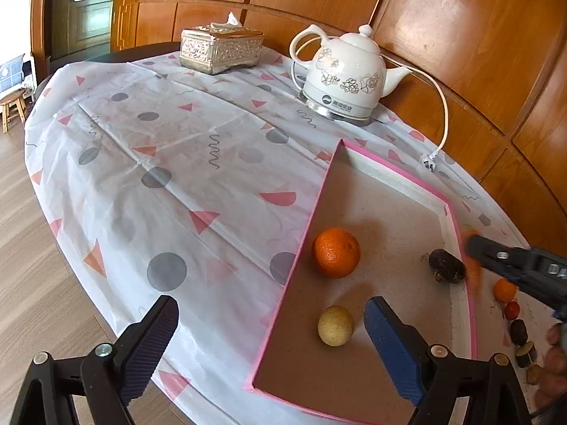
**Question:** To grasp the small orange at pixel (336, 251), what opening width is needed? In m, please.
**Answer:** 0.037 metres.

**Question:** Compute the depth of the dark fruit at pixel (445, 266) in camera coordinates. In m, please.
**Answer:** 0.203 metres.

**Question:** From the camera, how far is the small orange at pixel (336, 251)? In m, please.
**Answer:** 0.173 metres.

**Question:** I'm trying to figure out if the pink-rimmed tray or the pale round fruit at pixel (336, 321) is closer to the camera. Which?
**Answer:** The pale round fruit.

